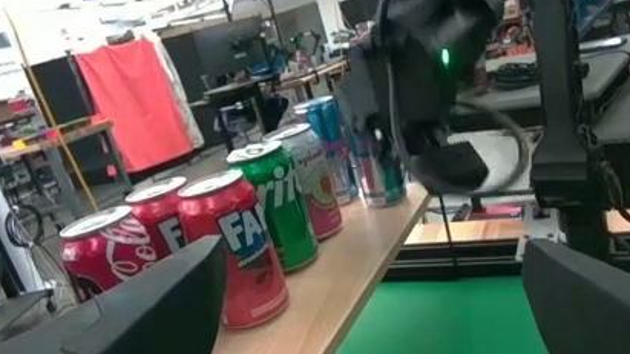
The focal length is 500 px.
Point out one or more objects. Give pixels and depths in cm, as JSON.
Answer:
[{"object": "shelf", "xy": [342, 305], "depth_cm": 40.4}]

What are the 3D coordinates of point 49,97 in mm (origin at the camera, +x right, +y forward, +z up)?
(-2426, 4596, 732)

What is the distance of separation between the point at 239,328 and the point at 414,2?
28.7 cm

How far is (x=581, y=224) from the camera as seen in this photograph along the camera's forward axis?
0.591m

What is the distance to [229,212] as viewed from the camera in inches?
15.11

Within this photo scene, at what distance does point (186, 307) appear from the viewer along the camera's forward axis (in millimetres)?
84

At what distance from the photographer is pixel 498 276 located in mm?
648

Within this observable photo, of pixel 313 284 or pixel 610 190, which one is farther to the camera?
pixel 610 190

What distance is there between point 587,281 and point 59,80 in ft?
17.013

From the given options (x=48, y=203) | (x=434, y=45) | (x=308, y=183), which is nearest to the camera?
(x=434, y=45)

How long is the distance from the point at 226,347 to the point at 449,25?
0.972 feet

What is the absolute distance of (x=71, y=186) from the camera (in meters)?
3.774

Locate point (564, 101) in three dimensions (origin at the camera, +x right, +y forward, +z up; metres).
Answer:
(0.287, 0.557, 0.086)

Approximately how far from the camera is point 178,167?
5.269 m

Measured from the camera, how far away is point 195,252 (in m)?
0.097

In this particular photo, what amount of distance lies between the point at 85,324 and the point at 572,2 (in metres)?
0.598

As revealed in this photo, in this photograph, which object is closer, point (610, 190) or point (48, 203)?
point (610, 190)

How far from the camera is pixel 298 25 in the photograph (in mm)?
5079
